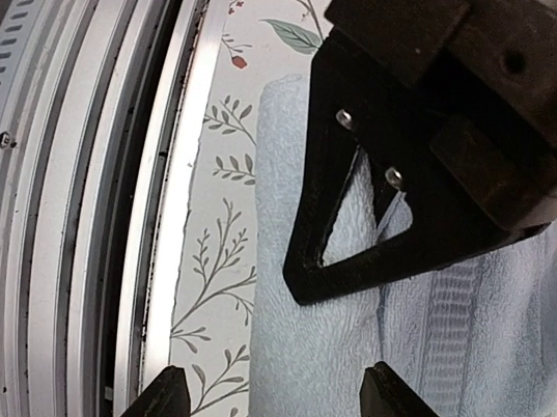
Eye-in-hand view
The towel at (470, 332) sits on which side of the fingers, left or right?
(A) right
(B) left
(A)
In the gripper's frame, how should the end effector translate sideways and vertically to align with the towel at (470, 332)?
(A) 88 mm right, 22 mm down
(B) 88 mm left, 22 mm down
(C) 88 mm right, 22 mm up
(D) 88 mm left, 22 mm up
(A)
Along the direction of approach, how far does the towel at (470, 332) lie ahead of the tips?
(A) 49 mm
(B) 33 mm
(B)
